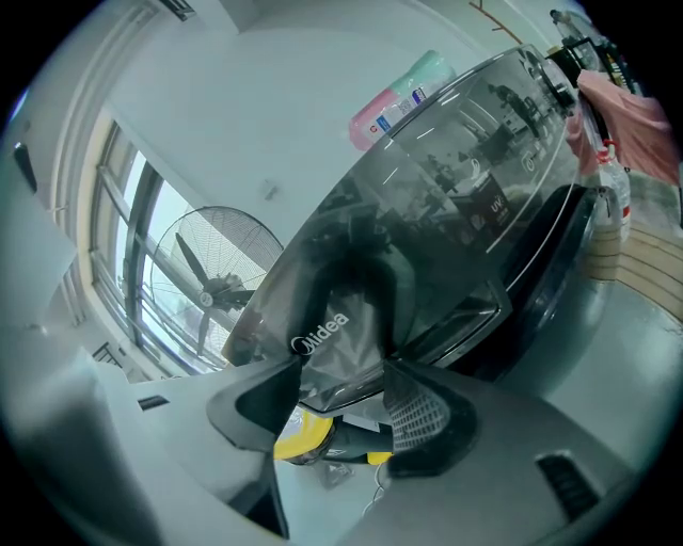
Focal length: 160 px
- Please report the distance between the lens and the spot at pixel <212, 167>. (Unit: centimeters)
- The camera is 67.7cm from the spot at pixel <212, 167>.
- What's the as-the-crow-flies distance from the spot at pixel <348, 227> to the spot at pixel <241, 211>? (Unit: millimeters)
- They're about 694mm apart.
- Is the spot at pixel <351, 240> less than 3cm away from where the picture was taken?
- no
